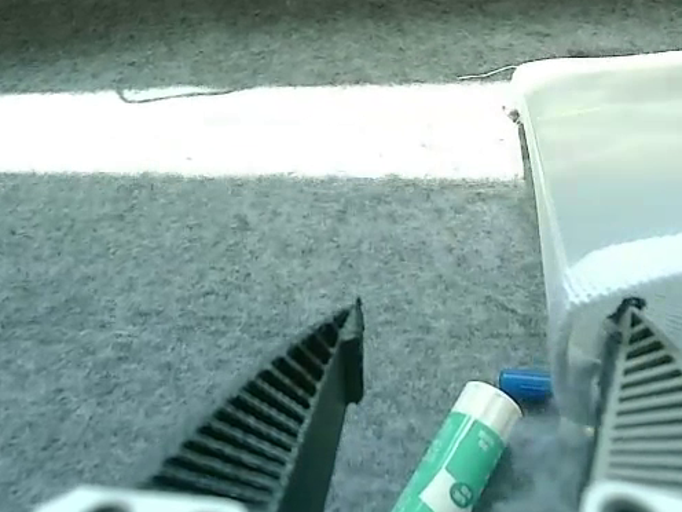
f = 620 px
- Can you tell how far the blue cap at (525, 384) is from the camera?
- 19.8 cm
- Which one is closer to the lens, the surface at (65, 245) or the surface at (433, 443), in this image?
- The surface at (433, 443)
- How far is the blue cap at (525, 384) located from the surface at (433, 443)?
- 3.8 cm
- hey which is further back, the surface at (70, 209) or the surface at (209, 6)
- The surface at (209, 6)
